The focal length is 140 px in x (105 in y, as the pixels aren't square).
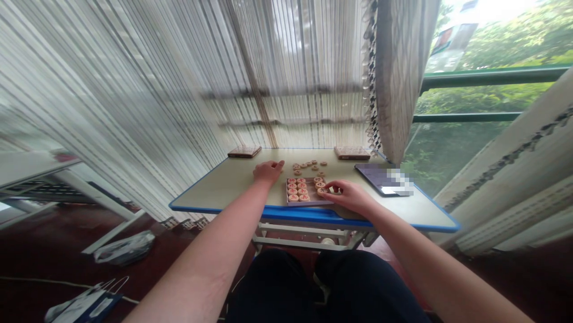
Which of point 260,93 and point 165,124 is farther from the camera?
point 165,124

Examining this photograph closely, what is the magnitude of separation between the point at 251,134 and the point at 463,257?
1.53 meters

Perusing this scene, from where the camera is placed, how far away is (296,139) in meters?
0.65

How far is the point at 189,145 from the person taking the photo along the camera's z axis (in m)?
0.62

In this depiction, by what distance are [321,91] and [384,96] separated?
19.6 centimetres

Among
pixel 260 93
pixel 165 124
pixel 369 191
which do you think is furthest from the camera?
pixel 165 124

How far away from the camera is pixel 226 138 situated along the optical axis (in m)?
0.67

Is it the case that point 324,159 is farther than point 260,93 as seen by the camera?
Yes

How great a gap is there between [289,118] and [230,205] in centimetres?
45.2

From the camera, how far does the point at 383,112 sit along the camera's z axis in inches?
16.44

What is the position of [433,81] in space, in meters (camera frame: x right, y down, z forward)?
(0.489, -0.346, 0.465)

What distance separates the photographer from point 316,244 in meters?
0.72

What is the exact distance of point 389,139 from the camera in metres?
0.47

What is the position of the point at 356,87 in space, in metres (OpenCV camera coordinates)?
(0.230, -0.321, 0.467)

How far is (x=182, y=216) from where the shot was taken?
1087 mm

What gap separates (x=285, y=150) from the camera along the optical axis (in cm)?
71.2

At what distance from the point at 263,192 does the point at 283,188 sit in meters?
0.07

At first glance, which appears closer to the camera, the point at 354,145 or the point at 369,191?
the point at 369,191

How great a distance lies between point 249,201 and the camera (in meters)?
0.31

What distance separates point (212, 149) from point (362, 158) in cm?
66.3

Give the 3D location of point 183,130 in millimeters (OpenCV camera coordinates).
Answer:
(-419, -160, 561)

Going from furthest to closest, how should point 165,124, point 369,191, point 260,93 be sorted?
point 165,124, point 260,93, point 369,191

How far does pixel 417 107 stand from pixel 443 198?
5497mm
